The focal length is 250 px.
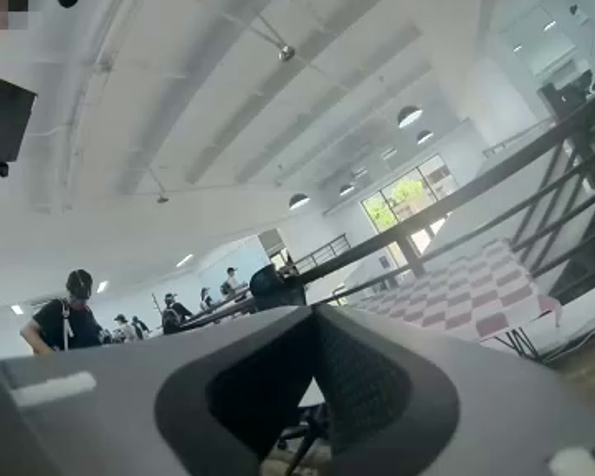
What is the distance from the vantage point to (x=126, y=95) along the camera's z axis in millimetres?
2817

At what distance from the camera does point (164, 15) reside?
2.034 metres

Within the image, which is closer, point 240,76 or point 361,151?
point 240,76

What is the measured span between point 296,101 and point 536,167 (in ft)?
14.336

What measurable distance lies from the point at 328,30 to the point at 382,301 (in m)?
4.089

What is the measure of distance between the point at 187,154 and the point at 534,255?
5.973 metres

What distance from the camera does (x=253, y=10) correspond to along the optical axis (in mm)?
2249

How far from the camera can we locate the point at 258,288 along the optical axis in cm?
188.9

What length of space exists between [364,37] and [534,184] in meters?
3.764

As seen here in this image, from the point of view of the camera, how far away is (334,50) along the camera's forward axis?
3.617 metres

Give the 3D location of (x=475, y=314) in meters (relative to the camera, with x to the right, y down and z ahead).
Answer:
(0.555, 0.266, 0.689)

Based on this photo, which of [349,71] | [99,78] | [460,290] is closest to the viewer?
[460,290]

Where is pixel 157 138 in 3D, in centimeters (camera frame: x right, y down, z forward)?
(-243.8, -162.8, 378.8)

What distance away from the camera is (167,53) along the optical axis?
255.9 centimetres

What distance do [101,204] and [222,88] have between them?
3473mm

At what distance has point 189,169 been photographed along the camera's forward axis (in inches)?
215.67

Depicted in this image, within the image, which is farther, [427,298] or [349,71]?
[349,71]

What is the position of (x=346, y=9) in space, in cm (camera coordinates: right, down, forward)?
(72.1, -355.0, 285.1)

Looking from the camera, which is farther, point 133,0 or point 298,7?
point 298,7

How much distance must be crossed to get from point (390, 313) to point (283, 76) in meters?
4.216

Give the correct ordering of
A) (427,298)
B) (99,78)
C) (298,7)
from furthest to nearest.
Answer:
(298,7) → (99,78) → (427,298)

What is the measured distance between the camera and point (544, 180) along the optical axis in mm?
1887

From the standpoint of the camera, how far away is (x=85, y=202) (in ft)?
14.064
